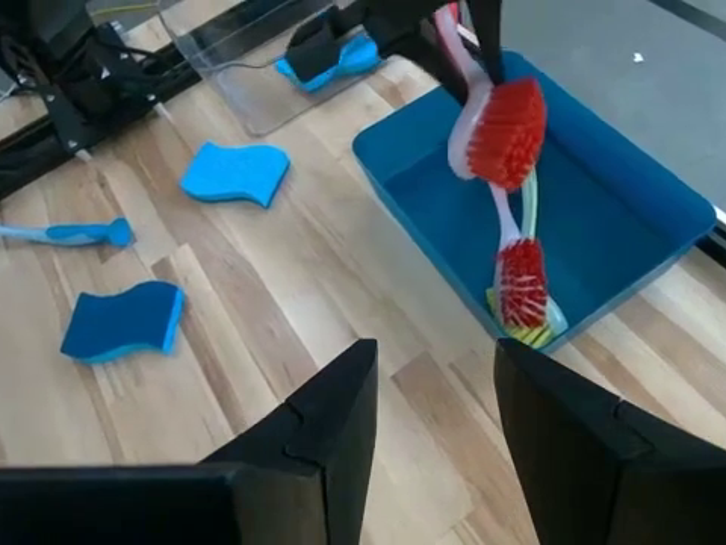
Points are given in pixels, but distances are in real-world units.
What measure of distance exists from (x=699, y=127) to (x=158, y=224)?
1.599 m

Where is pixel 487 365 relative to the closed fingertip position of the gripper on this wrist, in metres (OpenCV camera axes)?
(0.084, 0.057, 0.285)

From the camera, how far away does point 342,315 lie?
0.444 meters

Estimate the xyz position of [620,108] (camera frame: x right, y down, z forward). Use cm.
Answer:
(84.7, -53.9, 154.2)

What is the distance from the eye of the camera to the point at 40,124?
0.637 m

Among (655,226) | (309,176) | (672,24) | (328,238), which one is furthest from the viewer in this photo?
(672,24)

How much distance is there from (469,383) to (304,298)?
17.0 cm

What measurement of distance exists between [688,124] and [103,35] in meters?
1.582

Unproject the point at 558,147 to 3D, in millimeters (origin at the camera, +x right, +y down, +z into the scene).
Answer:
(193, -123, 469)

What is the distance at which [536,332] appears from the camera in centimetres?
34.6

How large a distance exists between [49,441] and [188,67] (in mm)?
458

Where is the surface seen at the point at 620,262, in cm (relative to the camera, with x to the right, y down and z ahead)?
(22.1, -0.8, 40.3)

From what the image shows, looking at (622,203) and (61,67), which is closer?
(622,203)

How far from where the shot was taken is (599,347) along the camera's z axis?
14.93 inches

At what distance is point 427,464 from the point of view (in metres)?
0.370

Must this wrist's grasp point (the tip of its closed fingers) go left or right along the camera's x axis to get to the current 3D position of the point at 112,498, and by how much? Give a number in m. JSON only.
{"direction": "left", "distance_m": 0.036}

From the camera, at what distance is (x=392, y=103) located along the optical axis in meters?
0.553

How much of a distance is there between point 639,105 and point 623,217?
1.386 metres

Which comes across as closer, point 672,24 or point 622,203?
point 622,203

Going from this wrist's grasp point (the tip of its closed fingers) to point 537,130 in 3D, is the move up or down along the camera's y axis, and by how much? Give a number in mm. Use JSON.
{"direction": "up", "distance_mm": 99}

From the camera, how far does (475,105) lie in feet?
0.941

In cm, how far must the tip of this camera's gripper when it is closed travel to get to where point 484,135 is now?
19.5

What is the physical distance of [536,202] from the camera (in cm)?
42.9

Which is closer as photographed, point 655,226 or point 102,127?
point 655,226

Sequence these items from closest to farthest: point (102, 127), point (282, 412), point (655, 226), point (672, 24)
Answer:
point (282, 412) → point (655, 226) → point (102, 127) → point (672, 24)

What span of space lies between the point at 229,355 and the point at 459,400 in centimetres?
20.9

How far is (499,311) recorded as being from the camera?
0.364m
